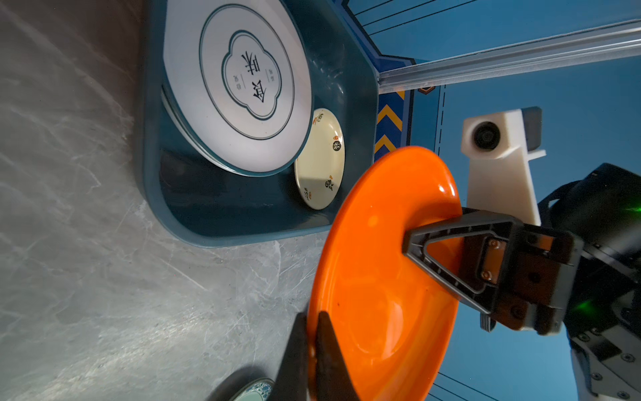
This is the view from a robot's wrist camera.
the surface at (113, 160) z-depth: 17.1 centimetres
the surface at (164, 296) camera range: 20.9 centimetres
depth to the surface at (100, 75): 16.0 centimetres
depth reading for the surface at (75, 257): 15.8 centimetres
